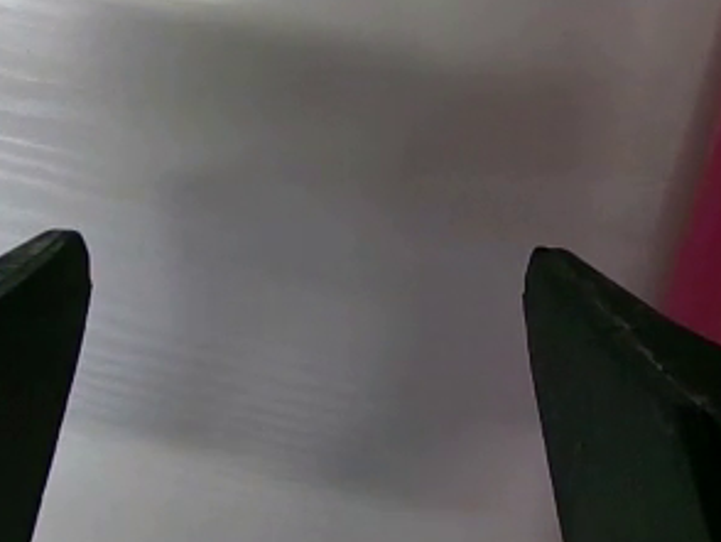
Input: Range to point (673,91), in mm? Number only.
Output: 182
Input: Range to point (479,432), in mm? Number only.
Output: 204
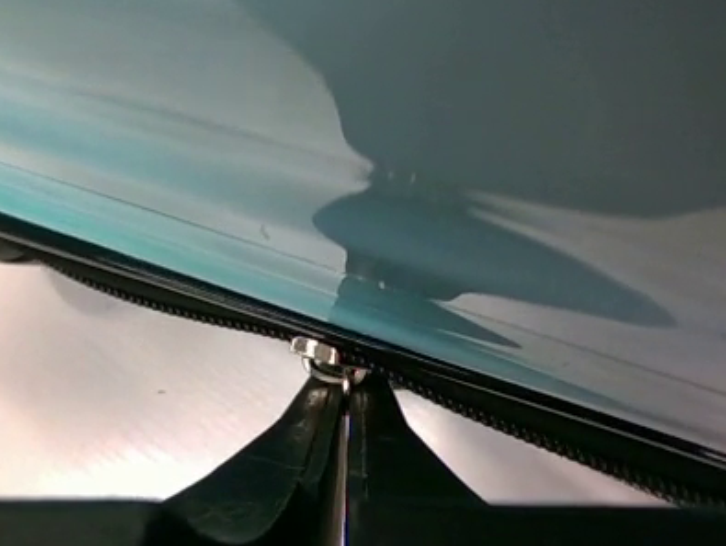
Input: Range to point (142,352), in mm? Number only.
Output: 271
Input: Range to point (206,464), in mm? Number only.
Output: 256
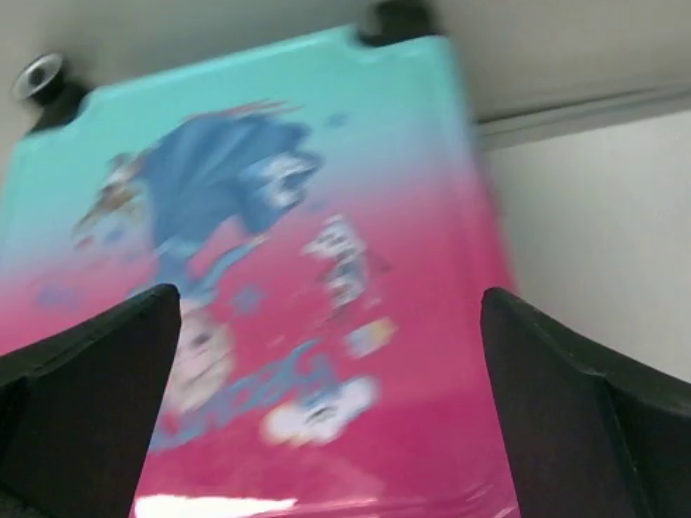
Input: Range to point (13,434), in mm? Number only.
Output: 79
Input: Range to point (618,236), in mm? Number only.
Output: 539
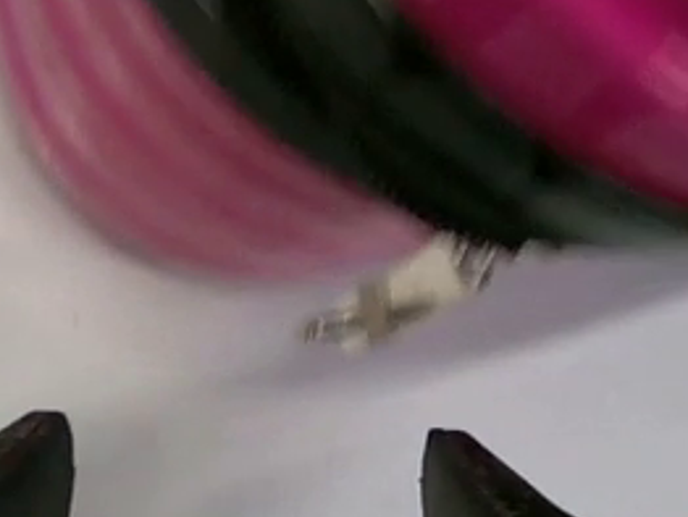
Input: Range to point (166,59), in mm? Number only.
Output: 143
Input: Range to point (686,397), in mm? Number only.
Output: 305
